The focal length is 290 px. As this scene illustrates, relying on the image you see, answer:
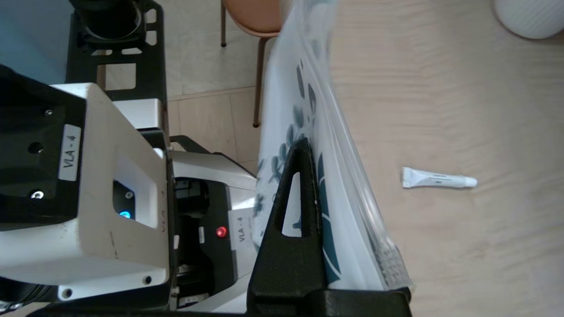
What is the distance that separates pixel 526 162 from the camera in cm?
30.8

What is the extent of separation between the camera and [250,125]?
1.154 meters

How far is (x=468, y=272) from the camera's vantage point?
26.7cm

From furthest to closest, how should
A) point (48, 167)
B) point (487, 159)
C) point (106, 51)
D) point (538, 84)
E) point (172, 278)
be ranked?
point (106, 51), point (172, 278), point (538, 84), point (487, 159), point (48, 167)

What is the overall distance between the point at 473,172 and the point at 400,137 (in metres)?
0.083

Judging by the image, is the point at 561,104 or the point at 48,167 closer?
the point at 48,167

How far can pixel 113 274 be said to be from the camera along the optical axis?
0.347m

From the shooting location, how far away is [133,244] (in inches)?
11.48

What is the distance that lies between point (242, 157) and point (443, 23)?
2.744ft

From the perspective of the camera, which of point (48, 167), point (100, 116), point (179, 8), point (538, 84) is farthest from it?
point (179, 8)

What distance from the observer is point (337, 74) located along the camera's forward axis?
1.092 ft

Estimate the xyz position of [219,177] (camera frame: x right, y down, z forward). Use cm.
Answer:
(-16.8, 5.1, 80.9)

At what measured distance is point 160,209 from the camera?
1.332 feet

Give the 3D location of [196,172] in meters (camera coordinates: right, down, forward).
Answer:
(-0.232, 0.039, 0.810)

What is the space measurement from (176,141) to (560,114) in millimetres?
835

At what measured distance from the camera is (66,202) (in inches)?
7.54

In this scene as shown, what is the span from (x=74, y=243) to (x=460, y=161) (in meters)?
0.346

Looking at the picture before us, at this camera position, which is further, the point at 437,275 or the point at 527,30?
the point at 527,30

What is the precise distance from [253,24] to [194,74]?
56.7 centimetres

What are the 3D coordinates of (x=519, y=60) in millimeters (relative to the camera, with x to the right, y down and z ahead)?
(294, -121, 354)

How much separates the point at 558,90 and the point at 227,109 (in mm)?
1005

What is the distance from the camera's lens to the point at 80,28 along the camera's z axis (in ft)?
1.648

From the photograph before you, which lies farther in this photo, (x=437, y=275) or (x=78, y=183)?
(x=437, y=275)
